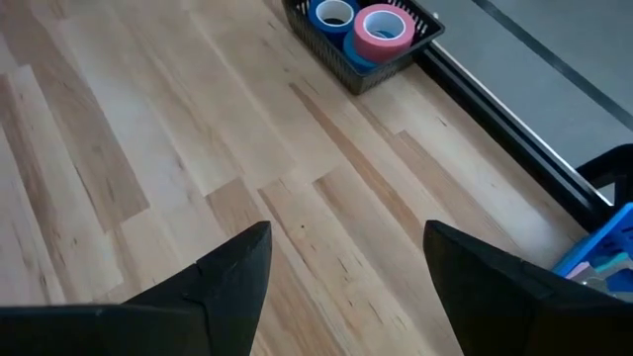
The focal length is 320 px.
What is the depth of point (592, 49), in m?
1.57
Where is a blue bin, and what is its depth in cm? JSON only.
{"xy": [616, 240], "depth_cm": 26.3}
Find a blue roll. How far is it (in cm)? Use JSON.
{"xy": [330, 25], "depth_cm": 35.1}
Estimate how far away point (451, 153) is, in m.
0.32
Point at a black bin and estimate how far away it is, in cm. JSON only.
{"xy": [357, 80], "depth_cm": 31.7}
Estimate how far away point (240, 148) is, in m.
0.32
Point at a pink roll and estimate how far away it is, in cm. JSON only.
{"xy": [383, 23], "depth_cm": 33.1}
